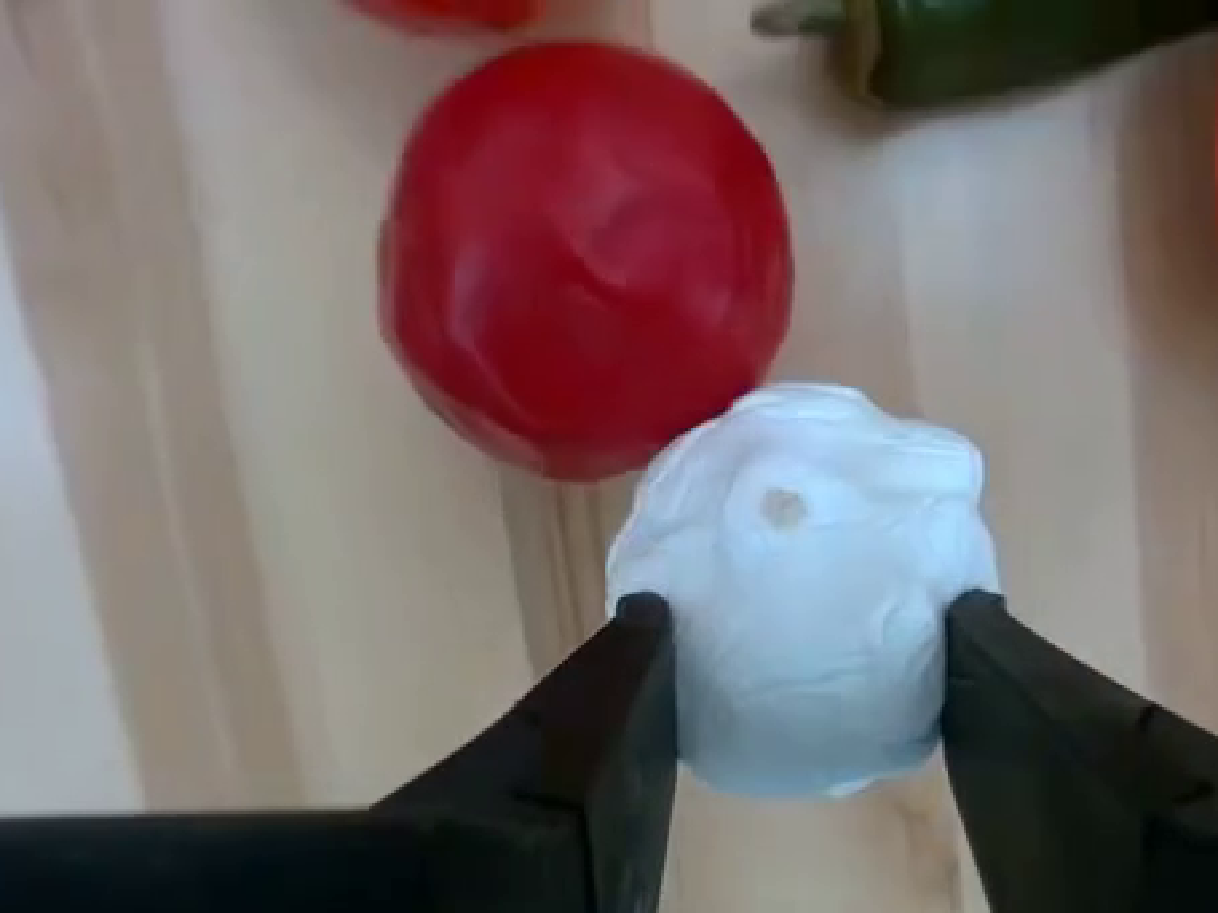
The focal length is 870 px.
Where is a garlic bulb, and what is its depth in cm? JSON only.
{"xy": [804, 534], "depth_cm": 10.6}
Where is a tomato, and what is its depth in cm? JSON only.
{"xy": [590, 271], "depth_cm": 12.0}
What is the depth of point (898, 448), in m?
0.114
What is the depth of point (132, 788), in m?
0.193
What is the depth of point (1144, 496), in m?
0.181
